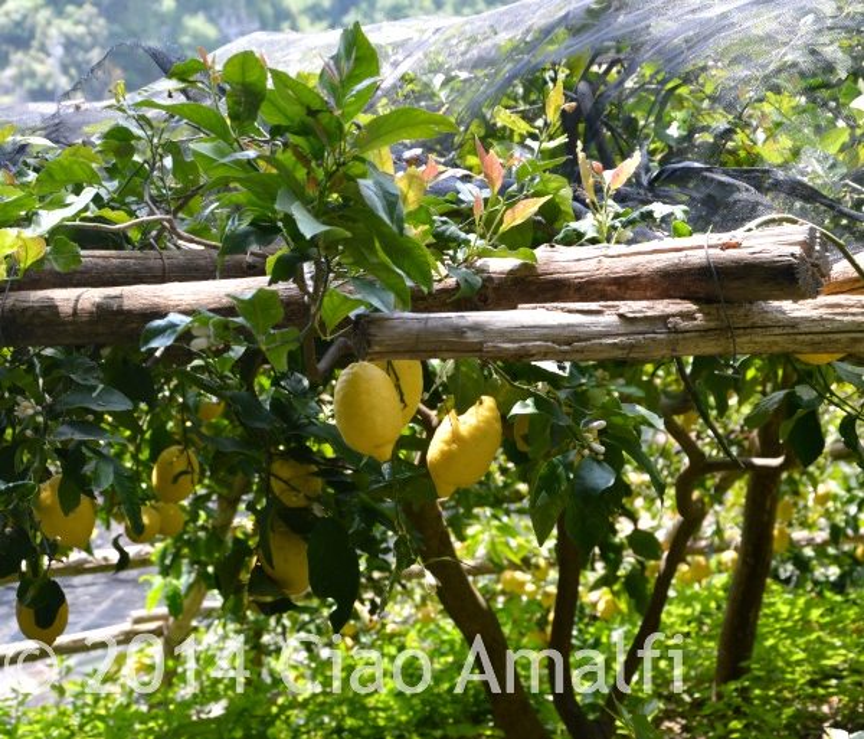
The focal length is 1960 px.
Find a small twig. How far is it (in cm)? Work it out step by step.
Location: (144, 222)
Opposite edges: (61, 224), (221, 245)
Size in the image = sqrt((221 - 61)^2 + (245 - 224)^2) = 161 px
Physical size: about 18.8 cm
Depth = focal length * physical size / size in the image = 1960 * 18.8 / 161 = 228.9 cm
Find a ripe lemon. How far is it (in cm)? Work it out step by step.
Location: (464, 447)
Opposite edges: (438, 496), (494, 399)
Size in the image = sqrt((494 - 438)^2 + (496 - 399)^2) = 112 px
Physical size: about 12.4 cm
Depth = focal length * physical size / size in the image = 1960 * 12.4 / 112 = 217.0 cm
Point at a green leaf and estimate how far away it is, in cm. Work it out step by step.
Location: (334, 569)
Opposite edges: (326, 519), (343, 625)
Size in the image = sqrt((343 - 326)^2 + (625 - 519)^2) = 107 px
Physical size: about 12.6 cm
Depth = focal length * physical size / size in the image = 1960 * 12.6 / 107 = 230.8 cm
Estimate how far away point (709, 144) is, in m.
2.67
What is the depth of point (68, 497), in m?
2.35
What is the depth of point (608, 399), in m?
2.30
